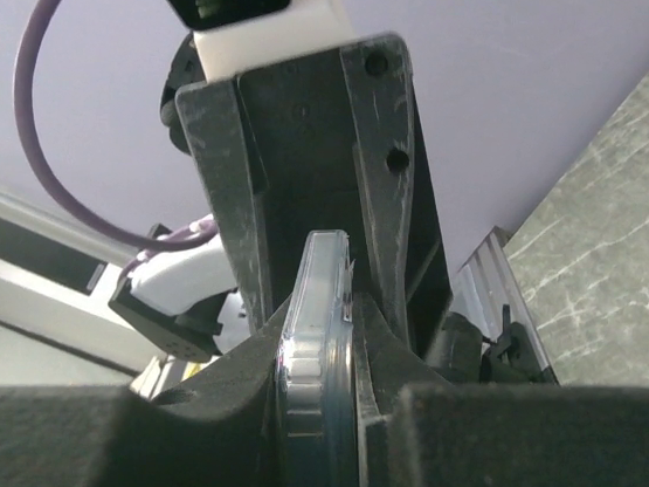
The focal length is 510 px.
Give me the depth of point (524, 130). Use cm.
66.5 cm.
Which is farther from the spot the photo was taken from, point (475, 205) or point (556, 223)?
Point (475, 205).
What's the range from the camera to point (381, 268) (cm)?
15.6 cm.
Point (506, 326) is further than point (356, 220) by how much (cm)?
40.4 cm.
